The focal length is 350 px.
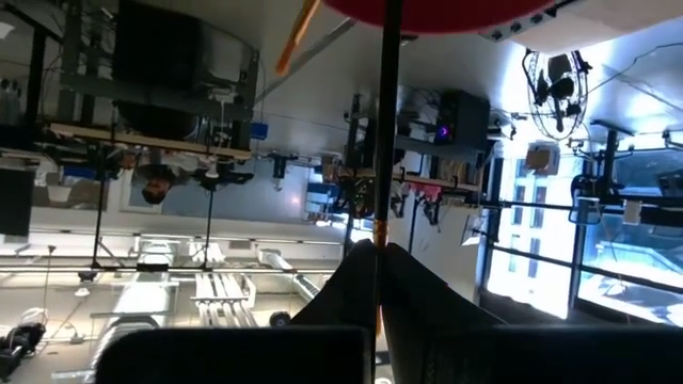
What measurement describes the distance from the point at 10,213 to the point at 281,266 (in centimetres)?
371.7

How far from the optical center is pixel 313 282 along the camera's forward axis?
5567 millimetres

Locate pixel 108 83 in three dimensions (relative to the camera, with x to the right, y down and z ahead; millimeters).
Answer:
(-1472, -696, 2133)

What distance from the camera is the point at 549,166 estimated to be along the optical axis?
4.316 metres

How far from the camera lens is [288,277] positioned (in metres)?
5.533

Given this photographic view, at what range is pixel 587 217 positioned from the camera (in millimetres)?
4275

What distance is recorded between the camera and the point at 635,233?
404.3cm

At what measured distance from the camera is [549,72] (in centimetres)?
189.6

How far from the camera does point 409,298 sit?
0.070 m

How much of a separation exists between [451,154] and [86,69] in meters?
2.926

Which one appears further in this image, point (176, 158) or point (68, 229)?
point (68, 229)

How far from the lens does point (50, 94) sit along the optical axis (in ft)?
7.782

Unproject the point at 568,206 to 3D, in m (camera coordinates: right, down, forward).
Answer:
(2.943, 0.147, 4.512)

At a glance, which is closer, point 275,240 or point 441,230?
point 441,230

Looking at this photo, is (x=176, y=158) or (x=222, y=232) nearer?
(x=176, y=158)

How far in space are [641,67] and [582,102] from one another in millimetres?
899

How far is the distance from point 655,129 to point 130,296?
19.696 ft

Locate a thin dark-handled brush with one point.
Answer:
[381, 227]
